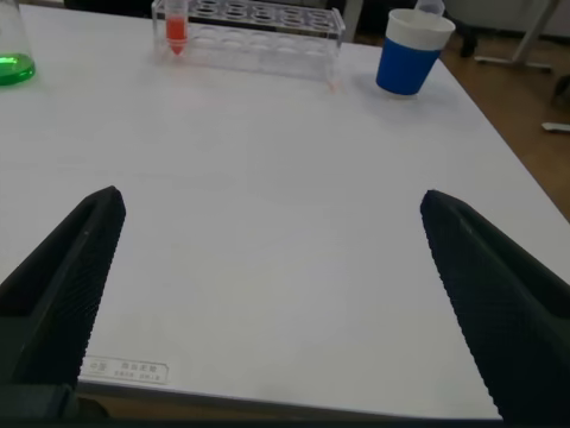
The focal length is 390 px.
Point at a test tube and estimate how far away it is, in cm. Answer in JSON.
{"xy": [173, 23], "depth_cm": 48.1}
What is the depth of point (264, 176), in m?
0.357
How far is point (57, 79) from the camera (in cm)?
45.4
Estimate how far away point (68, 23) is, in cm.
58.1
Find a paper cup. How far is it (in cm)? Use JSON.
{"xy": [415, 43], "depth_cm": 44.6}
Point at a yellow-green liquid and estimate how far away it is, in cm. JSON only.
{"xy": [7, 69], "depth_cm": 42.0}
